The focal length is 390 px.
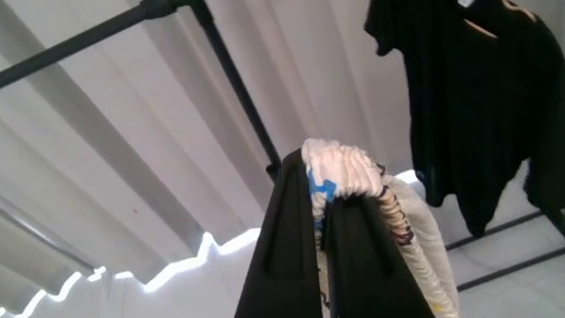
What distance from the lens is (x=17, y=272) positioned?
1571 millimetres

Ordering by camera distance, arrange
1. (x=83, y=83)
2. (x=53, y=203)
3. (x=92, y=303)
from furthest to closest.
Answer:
(x=92, y=303), (x=53, y=203), (x=83, y=83)

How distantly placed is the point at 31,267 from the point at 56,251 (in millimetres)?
140

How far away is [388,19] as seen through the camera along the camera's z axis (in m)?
0.74

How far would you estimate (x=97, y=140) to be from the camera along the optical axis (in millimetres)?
1141

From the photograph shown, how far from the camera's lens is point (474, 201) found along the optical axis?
88.0 centimetres

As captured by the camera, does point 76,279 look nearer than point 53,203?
No

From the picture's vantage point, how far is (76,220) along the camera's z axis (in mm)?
1327

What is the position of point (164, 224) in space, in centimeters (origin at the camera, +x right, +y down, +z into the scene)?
(-43.8, 24.2, 142.0)

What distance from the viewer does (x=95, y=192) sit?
1.25m

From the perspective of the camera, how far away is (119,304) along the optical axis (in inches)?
60.77

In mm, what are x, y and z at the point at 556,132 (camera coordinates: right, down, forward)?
(463, -44, 651)

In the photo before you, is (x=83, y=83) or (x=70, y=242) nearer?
(x=83, y=83)

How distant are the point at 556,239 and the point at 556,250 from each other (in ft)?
0.13

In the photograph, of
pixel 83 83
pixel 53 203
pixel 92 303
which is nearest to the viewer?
pixel 83 83

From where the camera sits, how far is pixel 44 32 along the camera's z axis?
888 millimetres

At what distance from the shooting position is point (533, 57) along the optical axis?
592mm

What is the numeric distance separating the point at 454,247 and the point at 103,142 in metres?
1.18

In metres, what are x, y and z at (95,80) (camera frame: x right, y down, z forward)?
(-0.496, -0.207, 1.012)

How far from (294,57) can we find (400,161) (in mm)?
630

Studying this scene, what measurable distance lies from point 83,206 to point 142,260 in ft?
1.16

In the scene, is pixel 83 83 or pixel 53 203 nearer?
pixel 83 83

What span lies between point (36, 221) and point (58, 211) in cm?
18.2
